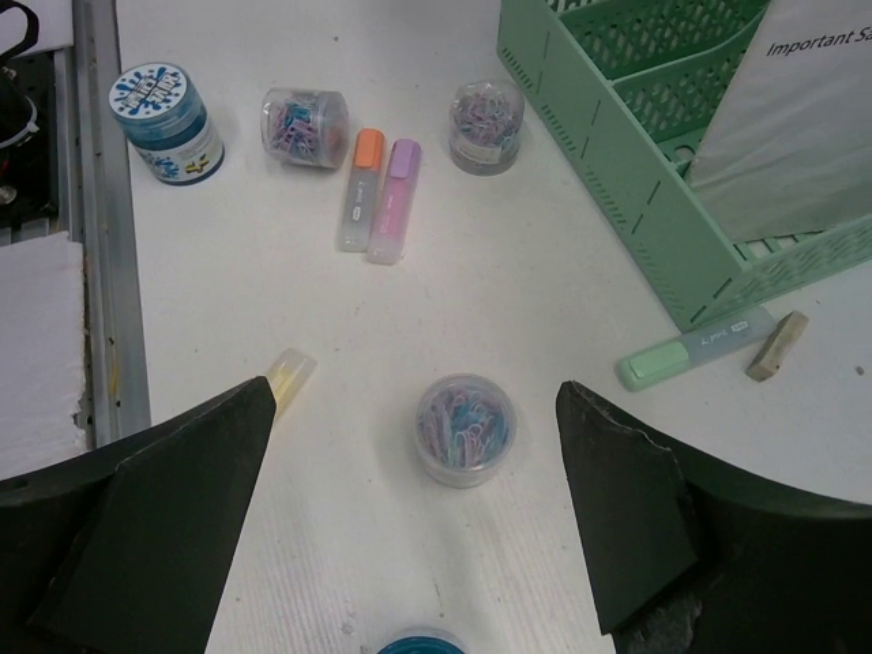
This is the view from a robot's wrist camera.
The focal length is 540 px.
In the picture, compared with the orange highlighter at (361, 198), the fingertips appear lower.
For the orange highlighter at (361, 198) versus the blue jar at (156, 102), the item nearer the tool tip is the orange highlighter.
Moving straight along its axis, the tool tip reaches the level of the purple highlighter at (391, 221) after 24.7 centimeters.
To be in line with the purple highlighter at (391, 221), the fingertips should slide 3.0 centimeters left.
